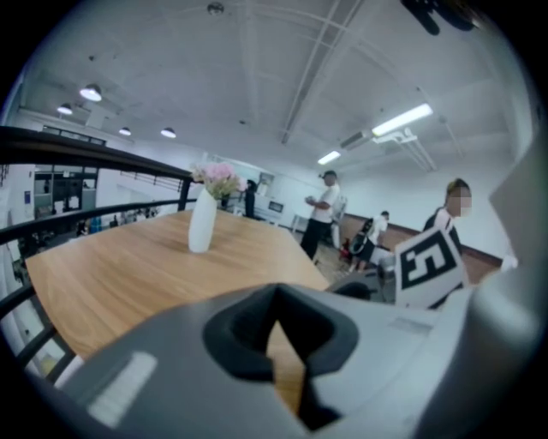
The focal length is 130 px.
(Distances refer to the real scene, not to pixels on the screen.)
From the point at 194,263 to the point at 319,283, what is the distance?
1.349 feet

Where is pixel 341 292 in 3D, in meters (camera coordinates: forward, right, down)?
(0.159, 0.095, 0.106)

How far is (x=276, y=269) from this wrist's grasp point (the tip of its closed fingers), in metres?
0.350

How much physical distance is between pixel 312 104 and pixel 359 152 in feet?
6.850

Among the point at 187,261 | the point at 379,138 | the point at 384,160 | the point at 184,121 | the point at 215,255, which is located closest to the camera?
the point at 187,261

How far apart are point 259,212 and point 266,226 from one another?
50.91 inches

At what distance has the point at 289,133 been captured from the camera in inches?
148.58

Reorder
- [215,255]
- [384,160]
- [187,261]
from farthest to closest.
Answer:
[384,160] → [215,255] → [187,261]

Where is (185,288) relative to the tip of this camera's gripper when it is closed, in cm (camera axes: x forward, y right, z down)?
(11.3, -19.9, 9.5)

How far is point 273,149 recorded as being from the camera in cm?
480.0

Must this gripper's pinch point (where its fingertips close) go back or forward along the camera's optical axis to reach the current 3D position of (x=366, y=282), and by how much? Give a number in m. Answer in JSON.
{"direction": "forward", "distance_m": 0.027}

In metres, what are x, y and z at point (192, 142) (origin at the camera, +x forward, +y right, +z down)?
(4.104, -3.238, -2.992)

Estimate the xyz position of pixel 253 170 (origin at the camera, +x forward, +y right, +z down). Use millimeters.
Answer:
(4967, -848, -1972)

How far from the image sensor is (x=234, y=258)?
0.421 meters

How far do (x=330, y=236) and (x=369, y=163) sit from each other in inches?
119.32

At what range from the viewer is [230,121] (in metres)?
3.940

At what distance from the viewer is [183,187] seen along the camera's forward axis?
83.7 cm

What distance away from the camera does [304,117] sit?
9.341 feet

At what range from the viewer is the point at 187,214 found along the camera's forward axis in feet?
2.258

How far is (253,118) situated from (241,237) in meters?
4.420

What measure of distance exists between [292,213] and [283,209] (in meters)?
3.022

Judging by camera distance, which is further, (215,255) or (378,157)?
(378,157)

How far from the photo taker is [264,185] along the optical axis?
8.626 ft

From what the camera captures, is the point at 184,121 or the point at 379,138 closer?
the point at 379,138

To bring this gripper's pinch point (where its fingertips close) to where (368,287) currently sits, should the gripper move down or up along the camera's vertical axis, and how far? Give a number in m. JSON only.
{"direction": "down", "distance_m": 0.033}

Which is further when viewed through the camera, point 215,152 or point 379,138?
point 215,152

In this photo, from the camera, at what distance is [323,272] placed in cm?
226.2
